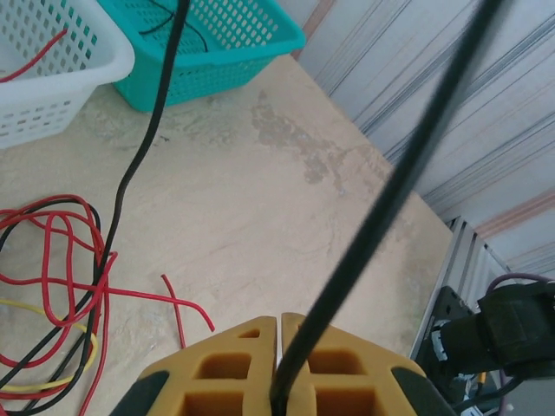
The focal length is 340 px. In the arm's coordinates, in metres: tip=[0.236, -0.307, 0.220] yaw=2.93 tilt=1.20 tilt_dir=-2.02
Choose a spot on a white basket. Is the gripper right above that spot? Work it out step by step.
White basket: at (41, 101)
Going straight down, the gripper lands at: (124, 413)
Gap right in the image ≈ -0.113 m
Gap up in the image ≈ 0.150 m
Image right, in the arm's axes = (cos(yaw), sin(yaw)) = (cos(2.93), sin(2.93)) = (-0.978, 0.210)
Image up, in the arm's axes = (-sin(yaw), cos(yaw)) = (-0.210, -0.978)
Move = gap right × image right + gap up × image up = -0.113 × (-0.978, 0.210) + 0.150 × (-0.210, -0.978) = (0.079, -0.170) m
Goal = tip + move = (0.236, -0.307) + (0.079, -0.170) = (0.315, -0.477) m
Distance to move = √(0.079² + (-0.170)²) = 0.187 m
Lined up (within 0.02 m)? 0.187 ≥ 0.02, so no
